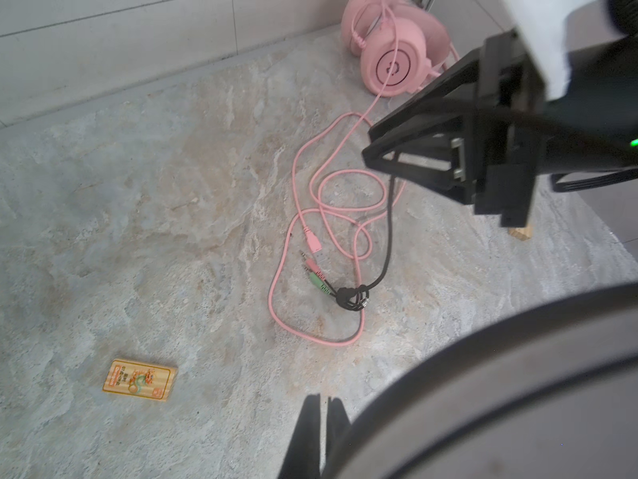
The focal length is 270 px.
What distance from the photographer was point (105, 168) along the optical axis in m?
0.342

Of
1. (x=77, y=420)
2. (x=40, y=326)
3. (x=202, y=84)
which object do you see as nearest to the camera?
(x=77, y=420)

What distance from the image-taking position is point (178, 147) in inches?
14.64

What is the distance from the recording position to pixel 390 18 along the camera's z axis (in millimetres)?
400

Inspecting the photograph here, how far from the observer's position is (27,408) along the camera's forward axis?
9.64 inches

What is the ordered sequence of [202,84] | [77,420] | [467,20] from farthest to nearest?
[467,20], [202,84], [77,420]

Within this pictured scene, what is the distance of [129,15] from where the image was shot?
0.353 metres

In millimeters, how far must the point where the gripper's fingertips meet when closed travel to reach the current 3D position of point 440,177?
154

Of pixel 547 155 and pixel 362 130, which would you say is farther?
pixel 362 130

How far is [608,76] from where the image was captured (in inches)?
4.86

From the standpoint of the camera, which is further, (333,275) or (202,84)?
(202,84)

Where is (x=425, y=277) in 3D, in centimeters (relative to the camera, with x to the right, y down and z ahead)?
(15.3, 5.2, 38.3)

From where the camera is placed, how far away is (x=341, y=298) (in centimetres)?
34.3

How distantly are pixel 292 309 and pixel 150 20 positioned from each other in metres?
0.400

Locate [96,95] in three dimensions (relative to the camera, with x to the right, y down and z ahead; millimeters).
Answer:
(-312, -188, 387)

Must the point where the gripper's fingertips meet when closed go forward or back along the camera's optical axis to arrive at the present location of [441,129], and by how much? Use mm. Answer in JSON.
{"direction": "forward", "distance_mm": 62}

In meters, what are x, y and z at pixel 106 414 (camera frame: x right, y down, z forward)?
(-0.210, 0.161, 0.256)

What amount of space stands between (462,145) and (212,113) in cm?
36.1

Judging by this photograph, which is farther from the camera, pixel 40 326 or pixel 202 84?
pixel 202 84

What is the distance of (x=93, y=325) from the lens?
280 millimetres

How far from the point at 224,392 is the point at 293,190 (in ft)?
0.813

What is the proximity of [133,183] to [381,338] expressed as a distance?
14.37 inches

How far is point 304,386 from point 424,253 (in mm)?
242

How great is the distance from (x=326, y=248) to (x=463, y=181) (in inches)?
8.64

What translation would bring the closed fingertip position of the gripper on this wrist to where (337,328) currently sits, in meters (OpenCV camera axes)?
(0.023, 0.049, 0.240)

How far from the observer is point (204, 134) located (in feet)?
1.272

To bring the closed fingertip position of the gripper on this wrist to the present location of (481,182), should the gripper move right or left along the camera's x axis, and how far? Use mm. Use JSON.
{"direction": "right", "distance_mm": 97}
